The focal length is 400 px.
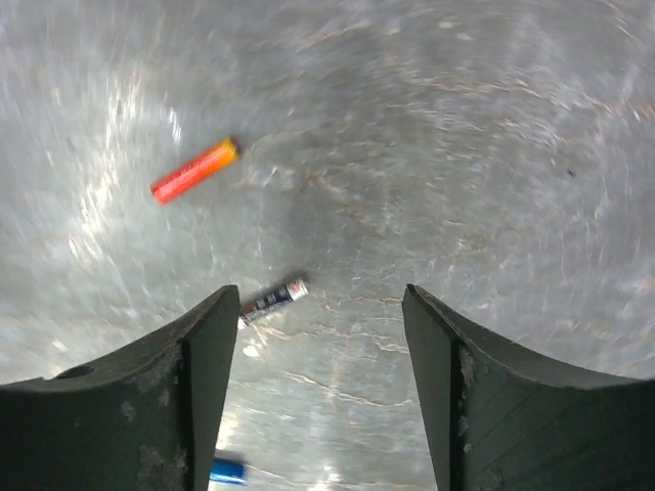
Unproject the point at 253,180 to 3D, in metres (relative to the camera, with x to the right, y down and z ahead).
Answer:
(-0.035, -0.032, 0.195)

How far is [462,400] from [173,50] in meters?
0.176

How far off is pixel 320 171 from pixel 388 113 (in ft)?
0.142

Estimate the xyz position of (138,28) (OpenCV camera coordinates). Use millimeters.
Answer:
(-80, -93, 168)

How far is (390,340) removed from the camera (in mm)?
235

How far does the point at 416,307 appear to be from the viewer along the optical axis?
4.93 inches

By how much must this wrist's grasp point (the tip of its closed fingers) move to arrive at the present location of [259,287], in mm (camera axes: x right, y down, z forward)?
(-33, 4, 64)

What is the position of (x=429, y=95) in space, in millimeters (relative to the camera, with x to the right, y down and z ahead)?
(51, -73, 194)

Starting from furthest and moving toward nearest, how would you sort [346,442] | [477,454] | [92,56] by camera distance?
[346,442] > [92,56] > [477,454]

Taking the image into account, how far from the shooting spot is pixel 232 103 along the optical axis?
0.601 ft

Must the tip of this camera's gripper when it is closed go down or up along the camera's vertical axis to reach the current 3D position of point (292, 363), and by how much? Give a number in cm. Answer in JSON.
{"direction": "down", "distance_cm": 4.9}

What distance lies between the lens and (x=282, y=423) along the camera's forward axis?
24.2 centimetres

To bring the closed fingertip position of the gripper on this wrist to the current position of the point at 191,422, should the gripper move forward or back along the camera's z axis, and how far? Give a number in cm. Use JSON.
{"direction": "back", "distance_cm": 5.8}

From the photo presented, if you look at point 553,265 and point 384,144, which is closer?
point 384,144

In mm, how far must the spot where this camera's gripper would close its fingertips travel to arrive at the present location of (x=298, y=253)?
63

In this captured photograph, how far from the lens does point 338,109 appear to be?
191 mm

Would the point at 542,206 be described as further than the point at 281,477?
No

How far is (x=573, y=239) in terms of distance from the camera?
0.232 meters

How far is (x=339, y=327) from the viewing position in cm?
22.7

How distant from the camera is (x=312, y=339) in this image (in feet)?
0.745

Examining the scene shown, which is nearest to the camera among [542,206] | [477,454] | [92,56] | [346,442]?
[477,454]

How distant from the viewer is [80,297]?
201mm

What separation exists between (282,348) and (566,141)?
0.627 feet

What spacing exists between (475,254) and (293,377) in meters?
0.126

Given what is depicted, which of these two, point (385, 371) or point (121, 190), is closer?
point (121, 190)

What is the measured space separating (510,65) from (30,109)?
223 mm

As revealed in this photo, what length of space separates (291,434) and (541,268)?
0.181 meters
